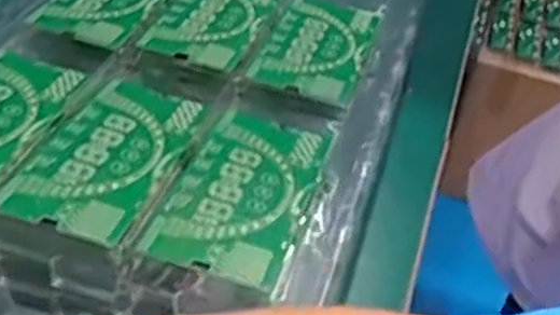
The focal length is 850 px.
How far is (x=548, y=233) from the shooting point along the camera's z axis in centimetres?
110.5

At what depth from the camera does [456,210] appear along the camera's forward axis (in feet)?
5.169

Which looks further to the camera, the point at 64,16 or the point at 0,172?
the point at 64,16

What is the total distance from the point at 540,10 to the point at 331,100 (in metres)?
1.115

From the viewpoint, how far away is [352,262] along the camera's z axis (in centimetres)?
76.1

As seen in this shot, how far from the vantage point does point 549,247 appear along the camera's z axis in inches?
43.87

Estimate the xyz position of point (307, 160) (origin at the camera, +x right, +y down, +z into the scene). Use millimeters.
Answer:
(26, 2, 798)

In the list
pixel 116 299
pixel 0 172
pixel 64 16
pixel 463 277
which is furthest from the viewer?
pixel 463 277

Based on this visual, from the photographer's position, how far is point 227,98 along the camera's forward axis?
0.873 meters

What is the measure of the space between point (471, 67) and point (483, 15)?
11.3cm

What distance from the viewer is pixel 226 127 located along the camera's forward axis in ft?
2.669

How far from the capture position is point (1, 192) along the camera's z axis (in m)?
0.704

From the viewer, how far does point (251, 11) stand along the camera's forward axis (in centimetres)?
100.0

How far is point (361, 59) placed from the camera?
94.0 cm

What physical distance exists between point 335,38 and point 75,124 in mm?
327

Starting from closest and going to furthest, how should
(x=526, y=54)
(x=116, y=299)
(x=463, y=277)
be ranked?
(x=116, y=299)
(x=463, y=277)
(x=526, y=54)

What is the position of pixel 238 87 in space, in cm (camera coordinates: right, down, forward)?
(-4.3, -7.1, 87.3)

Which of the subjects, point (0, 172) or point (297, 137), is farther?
point (297, 137)

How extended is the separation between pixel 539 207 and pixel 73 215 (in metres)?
0.650

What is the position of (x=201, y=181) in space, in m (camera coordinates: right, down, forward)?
(-0.068, 0.021, 0.745)

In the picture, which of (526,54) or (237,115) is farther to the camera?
(526,54)

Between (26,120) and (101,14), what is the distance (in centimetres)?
20.4

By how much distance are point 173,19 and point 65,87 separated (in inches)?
6.78
